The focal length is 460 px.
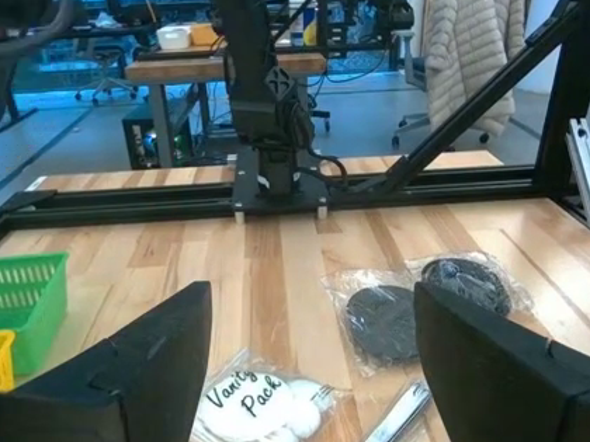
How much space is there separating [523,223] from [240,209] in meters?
0.346

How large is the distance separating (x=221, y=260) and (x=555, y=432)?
46.4 centimetres

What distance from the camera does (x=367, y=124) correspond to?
11.651ft

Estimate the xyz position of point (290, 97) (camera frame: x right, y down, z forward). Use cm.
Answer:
(-0.7, -14.6, 53.8)

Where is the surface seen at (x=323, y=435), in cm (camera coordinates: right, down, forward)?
(1.9, 14.8, 31.2)

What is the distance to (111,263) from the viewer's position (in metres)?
0.510

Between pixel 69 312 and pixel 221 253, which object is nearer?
pixel 69 312

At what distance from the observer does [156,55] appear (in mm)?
1891

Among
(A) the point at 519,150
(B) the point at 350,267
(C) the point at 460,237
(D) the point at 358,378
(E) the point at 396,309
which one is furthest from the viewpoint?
(A) the point at 519,150

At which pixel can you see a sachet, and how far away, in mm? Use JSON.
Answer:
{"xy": [263, 407], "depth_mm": 304}

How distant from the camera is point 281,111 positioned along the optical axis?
531 mm

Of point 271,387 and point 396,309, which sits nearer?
point 271,387

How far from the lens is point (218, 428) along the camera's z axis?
29.5 centimetres

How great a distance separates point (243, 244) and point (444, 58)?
2.458 metres

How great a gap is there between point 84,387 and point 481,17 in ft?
9.379

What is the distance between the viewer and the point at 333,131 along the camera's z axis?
3.445 m

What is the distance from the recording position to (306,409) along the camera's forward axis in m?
0.310

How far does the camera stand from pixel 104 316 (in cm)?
42.8
